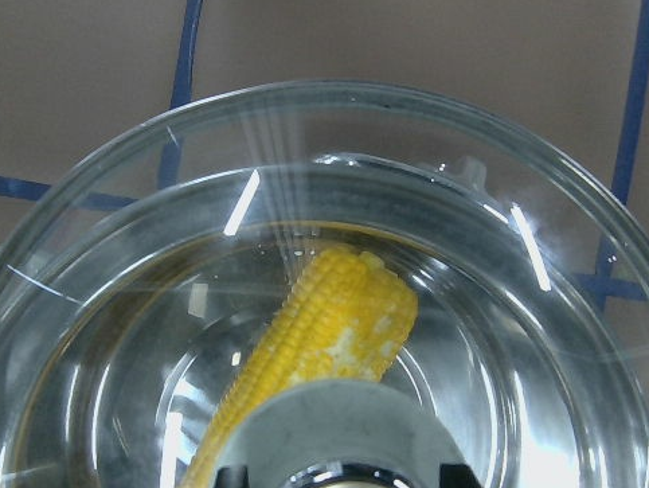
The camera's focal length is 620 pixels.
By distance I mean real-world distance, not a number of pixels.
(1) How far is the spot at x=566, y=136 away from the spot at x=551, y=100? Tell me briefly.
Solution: Straight line: 0.021 m.
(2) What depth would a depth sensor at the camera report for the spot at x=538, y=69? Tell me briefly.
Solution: I'd say 0.345 m.
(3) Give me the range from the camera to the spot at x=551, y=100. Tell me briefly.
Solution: The depth is 0.345 m.
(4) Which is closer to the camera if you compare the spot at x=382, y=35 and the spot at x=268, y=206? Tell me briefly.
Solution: Going with the spot at x=268, y=206.
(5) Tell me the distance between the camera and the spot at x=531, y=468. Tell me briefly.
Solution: Its depth is about 0.271 m.
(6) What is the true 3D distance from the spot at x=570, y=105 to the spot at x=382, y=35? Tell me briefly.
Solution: Approximately 0.108 m.
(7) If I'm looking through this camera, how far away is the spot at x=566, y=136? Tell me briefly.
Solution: I'd estimate 0.346 m.
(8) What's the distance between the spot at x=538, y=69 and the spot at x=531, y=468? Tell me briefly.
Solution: Just about 0.206 m.
